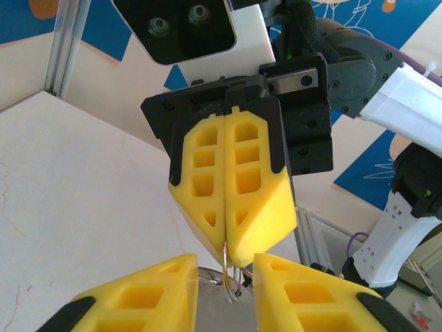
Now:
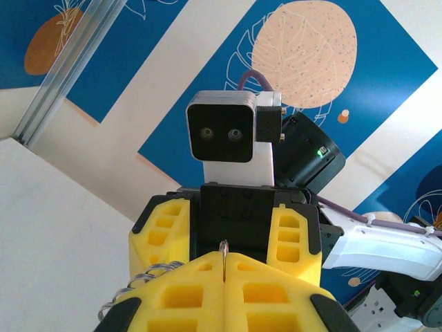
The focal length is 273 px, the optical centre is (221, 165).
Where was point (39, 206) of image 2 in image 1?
[84, 151]
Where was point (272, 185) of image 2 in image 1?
moved
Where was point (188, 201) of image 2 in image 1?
moved
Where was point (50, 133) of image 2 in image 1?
[76, 81]
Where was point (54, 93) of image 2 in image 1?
[69, 37]
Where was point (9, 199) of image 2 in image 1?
[56, 147]
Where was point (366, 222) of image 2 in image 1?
moved
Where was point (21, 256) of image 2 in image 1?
[79, 195]
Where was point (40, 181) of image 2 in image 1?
[79, 128]
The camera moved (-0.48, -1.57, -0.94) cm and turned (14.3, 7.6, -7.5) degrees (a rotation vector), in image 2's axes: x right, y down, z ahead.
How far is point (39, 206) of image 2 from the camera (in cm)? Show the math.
In image 1: (84, 151)
Lens distortion: small
Corrected for the turn = (84, 151) rotated by (-14.3, -7.6, 7.5) degrees = (32, 199)
Parallax in x = 32 - 39 = -7 px, too small to triangulate
Estimated depth ~ 51.6 cm
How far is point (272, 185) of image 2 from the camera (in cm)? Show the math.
In image 1: it moved, so can't triangulate
Estimated depth ~ 19.6 cm
